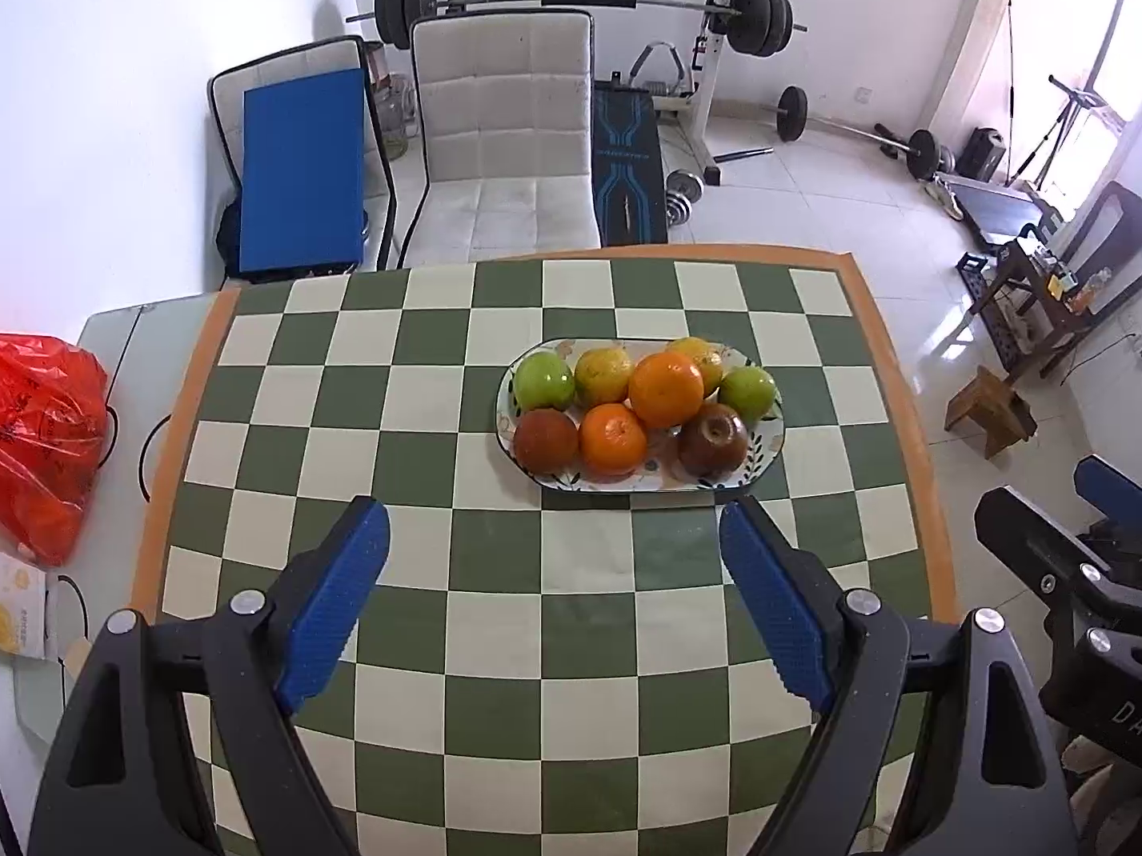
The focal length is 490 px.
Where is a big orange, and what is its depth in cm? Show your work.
Pixel: (667, 388)
Opposite edges: (644, 356), (686, 422)
Size in the image = sqrt((686 - 644)^2 + (422 - 356)^2) = 78 px
True size: about 6.4 cm
Distance = focal length * true size / size in the image = 490 * 6.4 / 78 = 40.2 cm
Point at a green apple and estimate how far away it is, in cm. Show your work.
Pixel: (542, 380)
Opposite edges: (512, 383), (574, 379)
Size in the image = sqrt((574 - 512)^2 + (383 - 379)^2) = 62 px
True size: about 5.4 cm
Distance = focal length * true size / size in the image = 490 * 5.4 / 62 = 42.7 cm
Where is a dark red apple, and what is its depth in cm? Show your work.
Pixel: (712, 446)
Opposite edges: (687, 472), (738, 417)
Size in the image = sqrt((738 - 687)^2 + (472 - 417)^2) = 75 px
True size: about 6.4 cm
Distance = focal length * true size / size in the image = 490 * 6.4 / 75 = 41.8 cm
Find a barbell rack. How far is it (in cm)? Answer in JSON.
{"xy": [587, 0], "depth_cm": 141.3}
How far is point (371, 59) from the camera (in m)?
1.55
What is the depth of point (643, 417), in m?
0.40
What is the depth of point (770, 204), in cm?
180.7
